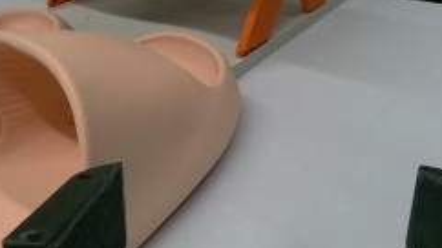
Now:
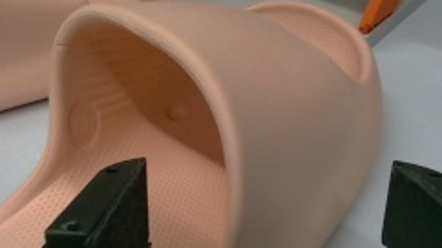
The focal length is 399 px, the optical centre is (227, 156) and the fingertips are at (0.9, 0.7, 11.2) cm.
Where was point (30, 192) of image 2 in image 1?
out of view
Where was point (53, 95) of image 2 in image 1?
out of view
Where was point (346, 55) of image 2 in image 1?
[205, 69]
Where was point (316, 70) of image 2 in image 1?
[167, 77]
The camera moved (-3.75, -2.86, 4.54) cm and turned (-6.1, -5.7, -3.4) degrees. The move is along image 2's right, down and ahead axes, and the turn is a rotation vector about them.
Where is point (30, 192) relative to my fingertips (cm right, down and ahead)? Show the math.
Match in image 1: out of view, so can't triangulate
Estimated depth ≈ 13.8 cm
Right of the camera = (x - centre x) · depth / focal length = (30 - 227) · 13.8 / 399 = -6.8 cm
Down from the camera = (y - centre y) · depth / focal length = (192 - 156) · 13.8 / 399 = 1.2 cm
From the fingertips = (right, down, depth) - fingertips = (-6.8, 1.2, 13.8) - (0.9, 0.7, 11.2) = (-7.7, 0.5, 2.6) cm
Is that point where the fingertips would close? no
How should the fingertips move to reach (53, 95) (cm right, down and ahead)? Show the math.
Match in image 1: out of view, so can't triangulate
Estimated depth ≈ 13.6 cm
Right of the camera = (x - centre x) · depth / focal length = (53 - 227) · 13.6 / 399 = -5.9 cm
Down from the camera = (y - centre y) · depth / focal length = (95 - 156) · 13.6 / 399 = -2.1 cm
From the fingertips = (right, down, depth) - fingertips = (-5.9, -2.1, 13.6) - (0.9, 0.7, 11.2) = (-6.8, -2.8, 2.4) cm
Is that point where the fingertips would close? no
